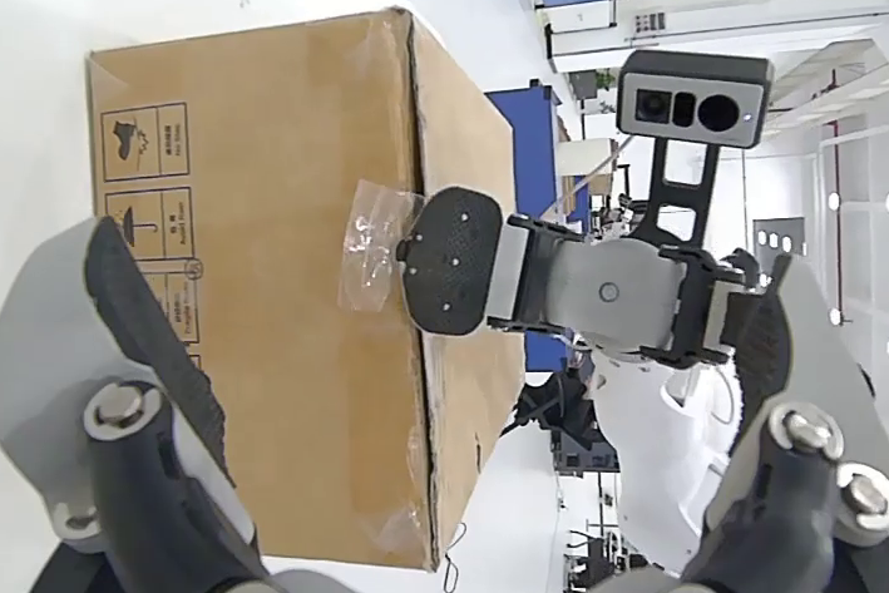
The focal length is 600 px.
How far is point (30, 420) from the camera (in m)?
0.07
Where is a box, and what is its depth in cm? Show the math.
Location: (236, 151)
Opposite edges: (293, 27), (329, 558)
Apparent span = sqrt((329 - 293)^2 + (558 - 27)^2) = 532 px
True span: about 23.2 cm
Distance = focal length * true span / apparent span = 600 * 23.2 / 532 = 26.2 cm
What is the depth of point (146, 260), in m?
0.28
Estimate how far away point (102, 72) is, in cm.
27.8
